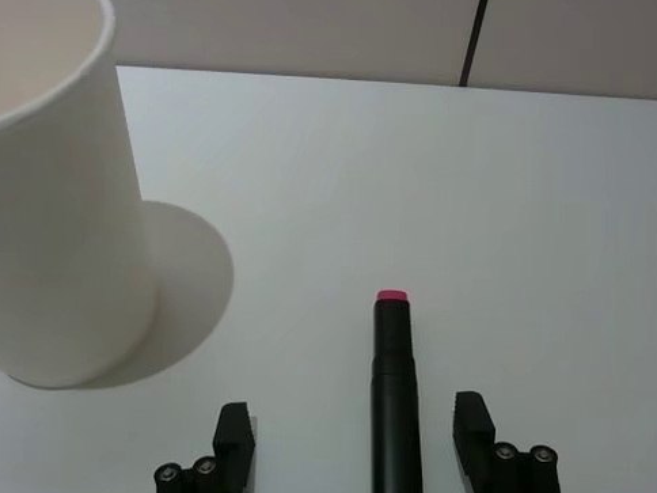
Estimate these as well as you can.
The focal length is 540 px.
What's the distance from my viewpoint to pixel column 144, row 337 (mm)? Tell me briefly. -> About 221 millimetres.
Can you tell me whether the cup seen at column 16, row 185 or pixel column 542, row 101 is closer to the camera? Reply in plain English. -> The cup seen at column 16, row 185, by the look of it.
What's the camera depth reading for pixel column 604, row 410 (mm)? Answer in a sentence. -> It's roughly 211 millimetres from the lens.
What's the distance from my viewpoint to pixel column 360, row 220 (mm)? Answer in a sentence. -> Its depth is about 263 millimetres.
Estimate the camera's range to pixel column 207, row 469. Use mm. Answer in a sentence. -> The depth is 145 millimetres.
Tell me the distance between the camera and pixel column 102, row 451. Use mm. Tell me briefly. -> Approximately 194 millimetres.
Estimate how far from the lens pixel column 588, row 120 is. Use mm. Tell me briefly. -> Looks like 310 millimetres.
